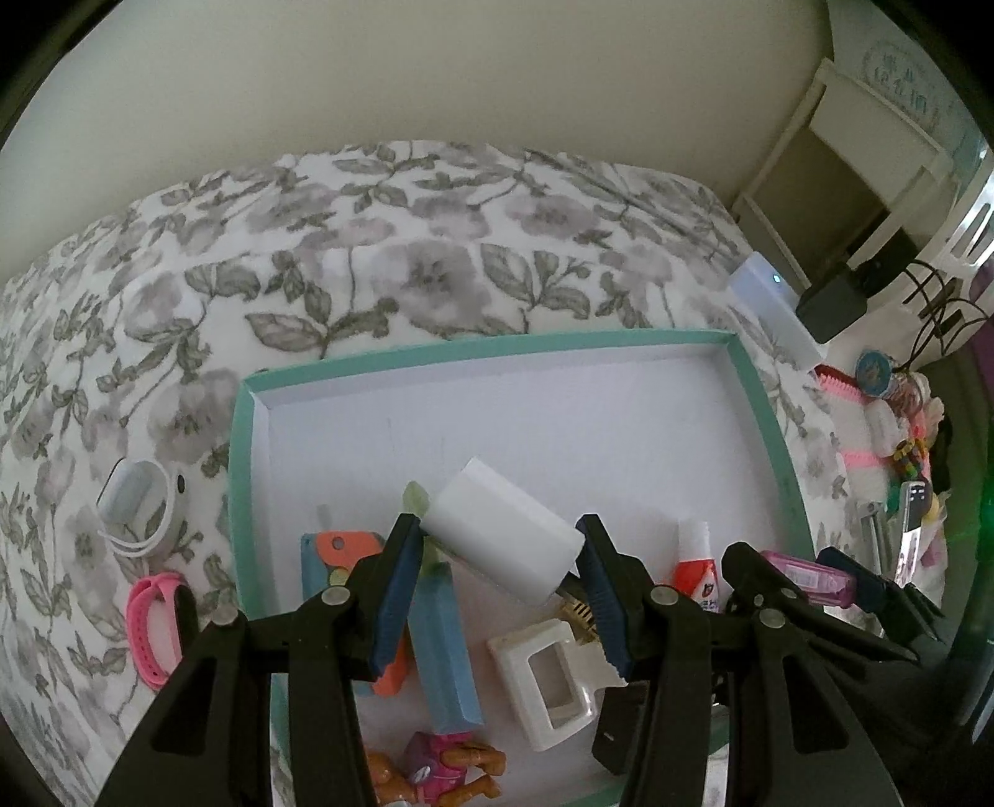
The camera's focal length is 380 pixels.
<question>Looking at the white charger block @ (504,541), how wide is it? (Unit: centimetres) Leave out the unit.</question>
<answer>2.6</answer>
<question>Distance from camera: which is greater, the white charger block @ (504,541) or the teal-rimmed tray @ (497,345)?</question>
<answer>teal-rimmed tray</answer>
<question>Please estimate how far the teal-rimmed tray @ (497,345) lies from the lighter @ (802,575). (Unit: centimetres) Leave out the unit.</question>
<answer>19.2</answer>
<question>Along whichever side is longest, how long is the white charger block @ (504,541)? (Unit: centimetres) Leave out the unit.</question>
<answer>4.2</answer>
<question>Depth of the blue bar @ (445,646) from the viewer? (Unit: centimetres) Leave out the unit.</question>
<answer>11.3</answer>
